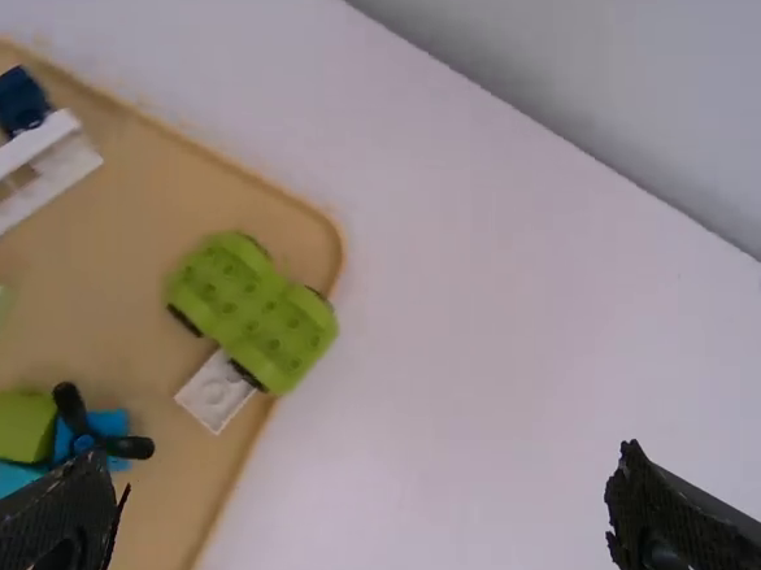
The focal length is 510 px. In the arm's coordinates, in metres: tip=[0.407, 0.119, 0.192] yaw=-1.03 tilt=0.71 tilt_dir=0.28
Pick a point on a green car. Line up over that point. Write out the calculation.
Green car: pixel (252, 310)
Going straight down, the gripper lands at: (279, 436)
Gap right in the picture ≈ -0.018 m
Gap up in the picture ≈ 0.070 m
Picture right, in the arm's axes = (cos(yaw), sin(yaw)) = (cos(-1.03), sin(-1.03)) = (0.515, -0.857)
Picture up, in the arm's axes = (-sin(yaw), cos(yaw)) = (0.857, 0.515)
Move = gap right × picture right + gap up × picture up = -0.018 × (0.515, -0.857) + 0.070 × (0.857, 0.515) = (0.051, 0.051) m
New position = tip + move = (0.407, 0.119) + (0.051, 0.051) = (0.458, 0.170) m
Distance to move = √(0.051² + 0.051²) = 0.072 m
Lined up to begin with (within 0.02 m)? 0.072 ≥ 0.02, so no
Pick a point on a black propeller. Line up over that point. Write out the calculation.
Black propeller: pixel (86, 431)
Going straight down, the gripper lands at: (279, 436)
Gap right in the picture ≈ -0.100 m
Gap up in the picture ≈ 0.006 m
Picture right, in the arm's axes = (cos(yaw), sin(yaw)) = (cos(-1.03), sin(-1.03)) = (0.515, -0.857)
Picture up, in the arm's axes = (-sin(yaw), cos(yaw)) = (0.857, 0.515)
Move = gap right × picture right + gap up × picture up = -0.100 × (0.515, -0.857) + 0.006 × (0.857, 0.515) = (-0.046, 0.089) m
New position = tip + move = (0.407, 0.119) + (-0.046, 0.089) = (0.361, 0.208) m
Distance to move = √((-0.046)² + 0.089²) = 0.100 m
Lined up to begin with (within 0.02 m)? 0.100 ≥ 0.02, so no
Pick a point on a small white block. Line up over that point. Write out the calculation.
Small white block: pixel (214, 391)
Going straight down, the gripper lands at: (279, 436)
Gap right in the picture ≈ -0.039 m
Gap up in the picture ≈ 0.027 m
Picture right, in the arm's axes = (cos(yaw), sin(yaw)) = (cos(-1.03), sin(-1.03)) = (0.515, -0.857)
Picture up, in the arm's axes = (-sin(yaw), cos(yaw)) = (0.857, 0.515)
Move = gap right × picture right + gap up × picture up = -0.039 × (0.515, -0.857) + 0.027 × (0.857, 0.515) = (0.003, 0.047) m
New position = tip + move = (0.407, 0.119) + (0.003, 0.047) = (0.410, 0.166) m
Distance to move = √(0.003² + 0.047²) = 0.047 m
Lined up to begin with (within 0.02 m)? 0.047 ≥ 0.02, so no
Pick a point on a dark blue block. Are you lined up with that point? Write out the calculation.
Dark blue block: pixel (14, 100)
Going straight down, the gripper lands at: (279, 436)
Gap right in the picture ≈ -0.151 m
Gap up in the picture ≈ 0.180 m
Picture right, in the arm's axes = (cos(yaw), sin(yaw)) = (cos(-1.03), sin(-1.03)) = (0.515, -0.857)
Picture up, in the arm's axes = (-sin(yaw), cos(yaw)) = (0.857, 0.515)
Move = gap right × picture right + gap up × picture up = -0.151 × (0.515, -0.857) + 0.180 × (0.857, 0.515) = (0.076, 0.222) m
New position = tip + move = (0.407, 0.119) + (0.076, 0.222) = (0.483, 0.341) m
Distance to move = √(0.076² + 0.222²) = 0.235 m
Lined up (within 0.02 m)? 0.235 ≥ 0.02, so no
